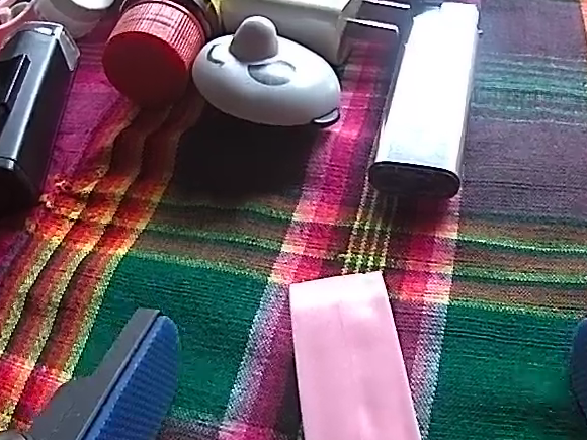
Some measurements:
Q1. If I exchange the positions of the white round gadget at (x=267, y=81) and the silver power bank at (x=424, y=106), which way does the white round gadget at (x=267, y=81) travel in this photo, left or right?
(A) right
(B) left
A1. A

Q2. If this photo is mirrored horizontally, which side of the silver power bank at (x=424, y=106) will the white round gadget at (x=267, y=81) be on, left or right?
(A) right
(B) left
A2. A

